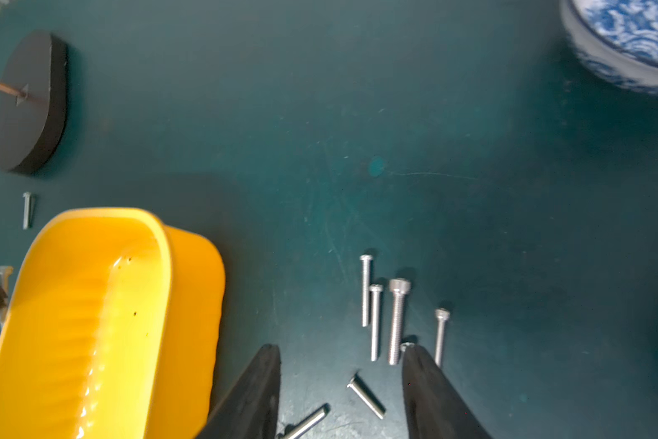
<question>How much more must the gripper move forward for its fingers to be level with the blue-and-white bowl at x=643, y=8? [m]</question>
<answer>0.103 m</answer>
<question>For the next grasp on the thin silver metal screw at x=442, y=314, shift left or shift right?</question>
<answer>right</answer>
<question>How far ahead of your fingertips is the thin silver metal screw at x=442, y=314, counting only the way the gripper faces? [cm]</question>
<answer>6.4 cm</answer>
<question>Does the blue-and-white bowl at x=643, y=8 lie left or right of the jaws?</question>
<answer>right</answer>
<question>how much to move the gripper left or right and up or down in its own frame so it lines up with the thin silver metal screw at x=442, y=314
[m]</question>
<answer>0.068 m to the right and 0.043 m down</answer>
